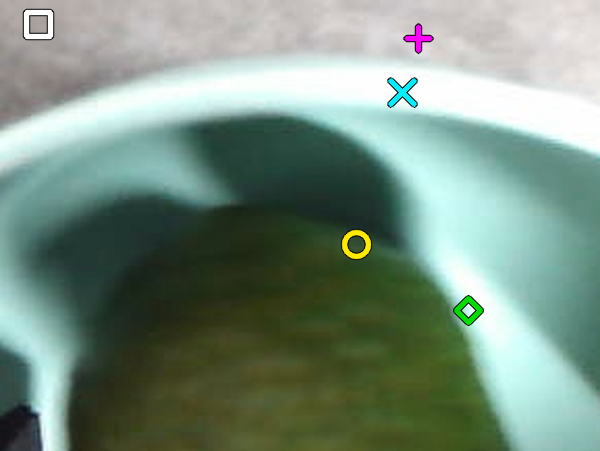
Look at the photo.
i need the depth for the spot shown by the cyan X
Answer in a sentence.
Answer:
The spot shown by the cyan X has a depth from the camera of 128 mm.
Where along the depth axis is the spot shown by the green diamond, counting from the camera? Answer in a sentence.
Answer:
In camera coordinates, the spot shown by the green diamond has a depth of 141 mm.
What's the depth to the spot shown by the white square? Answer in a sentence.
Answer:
Measured from the camera, the spot shown by the white square is 125 mm away.
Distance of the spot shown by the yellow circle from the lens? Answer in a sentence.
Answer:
The camera depth at the spot shown by the yellow circle is 108 mm.
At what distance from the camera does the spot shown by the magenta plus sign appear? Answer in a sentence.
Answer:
The spot shown by the magenta plus sign lies at roughly 128 mm from the camera.
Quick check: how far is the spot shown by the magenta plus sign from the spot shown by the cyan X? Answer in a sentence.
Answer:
The 3D distance between the spot shown by the magenta plus sign and the spot shown by the cyan X comes to 8 mm.
